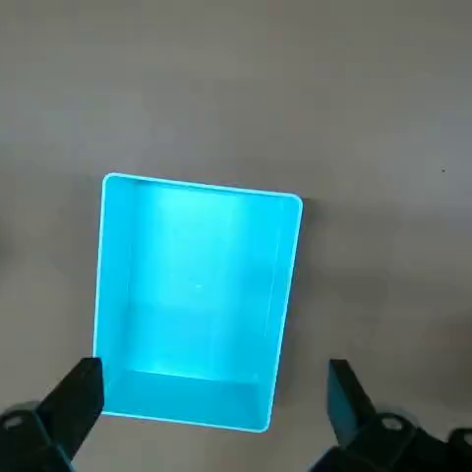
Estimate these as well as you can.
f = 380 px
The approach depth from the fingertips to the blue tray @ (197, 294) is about 41.5 centimeters.
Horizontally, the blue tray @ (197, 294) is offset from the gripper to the left.
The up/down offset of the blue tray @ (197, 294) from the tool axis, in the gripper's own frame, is 8.3 centimeters down.
